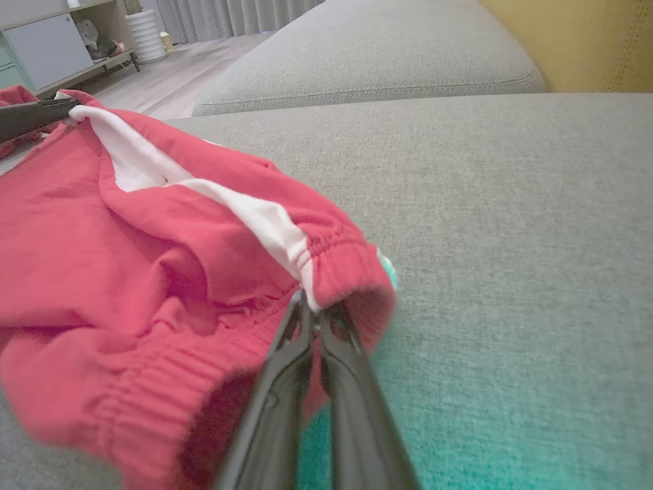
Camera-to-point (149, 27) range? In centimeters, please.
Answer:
Point (149, 27) is at a depth of 288.9 cm.
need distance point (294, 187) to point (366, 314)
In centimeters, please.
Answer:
In the real scene, point (294, 187) and point (366, 314) are separated by 6.0 cm, point to point.
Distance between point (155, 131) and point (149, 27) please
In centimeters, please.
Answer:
The segment joining point (155, 131) and point (149, 27) has a length of 353.3 cm.
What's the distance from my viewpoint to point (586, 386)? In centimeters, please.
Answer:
The depth of point (586, 386) is 9.5 cm.
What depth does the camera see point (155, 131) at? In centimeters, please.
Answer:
From where the picture was taken, point (155, 131) is about 19.3 cm away.
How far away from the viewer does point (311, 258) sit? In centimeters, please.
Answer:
Point (311, 258) has a depth from the camera of 9.8 cm.
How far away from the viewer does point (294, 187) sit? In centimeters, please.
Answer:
From the viewpoint of this photo, point (294, 187) is 13.3 cm away.
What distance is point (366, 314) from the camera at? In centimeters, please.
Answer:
Point (366, 314) lies at roughly 10.0 cm from the camera.
